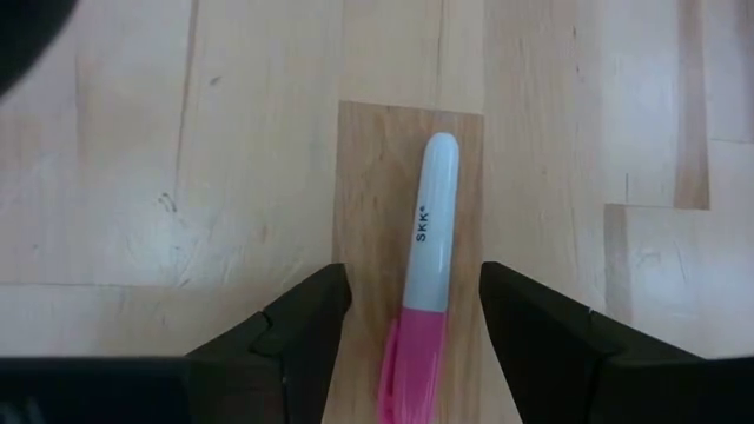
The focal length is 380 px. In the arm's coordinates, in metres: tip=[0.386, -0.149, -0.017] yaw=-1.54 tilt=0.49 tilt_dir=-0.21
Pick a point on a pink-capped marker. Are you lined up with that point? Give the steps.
Pink-capped marker: pixel (412, 359)
Going straight down, the gripper lands at: (414, 281)
Gap right in the image ≈ -0.004 m
Gap up in the image ≈ -0.018 m
Image right, in the arm's axes = (cos(yaw), sin(yaw)) = (cos(-1.54), sin(-1.54)) = (0.031, -1.000)
Image up, in the arm's axes = (-sin(yaw), cos(yaw)) = (1.000, 0.031)
Move = gap right × image right + gap up × image up = -0.004 × (0.031, -1.000) + (-0.018) × (1.000, 0.031) = (-0.018, 0.003) m
Target = tip + move = (0.386, -0.149) + (-0.018, 0.003) = (0.368, -0.146) m
Length of the move = √((-0.018)² + 0.003²) = 0.018 m
Lined up (within 0.02 m)? 0.018 < 0.02, so yes
